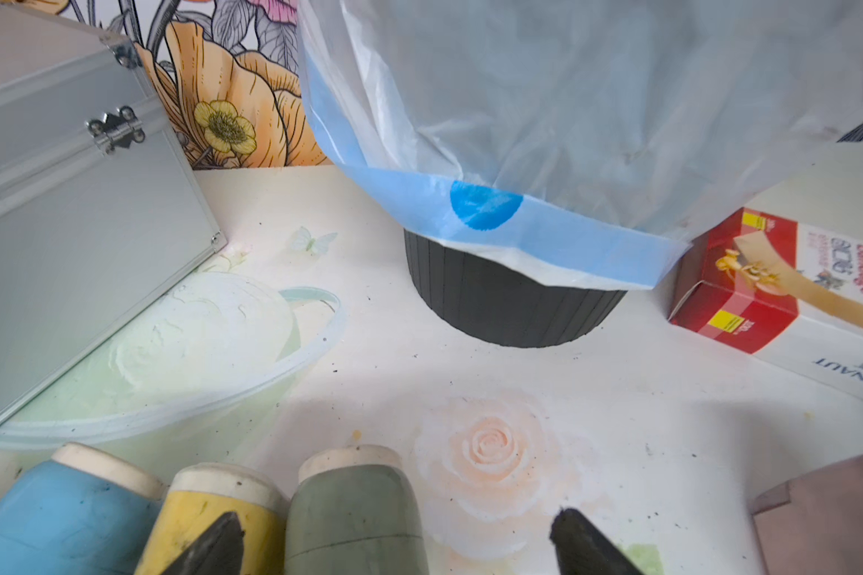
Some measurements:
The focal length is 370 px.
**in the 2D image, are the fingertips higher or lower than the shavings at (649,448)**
Lower.

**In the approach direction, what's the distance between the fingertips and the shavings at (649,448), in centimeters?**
11.7 centimeters.

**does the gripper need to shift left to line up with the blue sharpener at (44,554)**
Yes.

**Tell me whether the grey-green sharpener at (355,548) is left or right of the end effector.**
Left.

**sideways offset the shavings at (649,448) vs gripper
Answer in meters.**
Right: 0.158 meters.

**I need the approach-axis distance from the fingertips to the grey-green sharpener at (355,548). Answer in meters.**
0.024 meters.

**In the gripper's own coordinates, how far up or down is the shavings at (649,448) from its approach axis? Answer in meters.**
Down: 0.087 meters.

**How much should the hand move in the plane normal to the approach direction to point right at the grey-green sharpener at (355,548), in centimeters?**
Left: 1.7 centimeters and down: 4.1 centimeters.

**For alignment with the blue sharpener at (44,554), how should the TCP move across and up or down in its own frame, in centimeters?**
Left: 13.5 centimeters and down: 4.8 centimeters.

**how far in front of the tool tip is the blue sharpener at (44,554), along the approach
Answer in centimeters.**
2.7 centimeters.

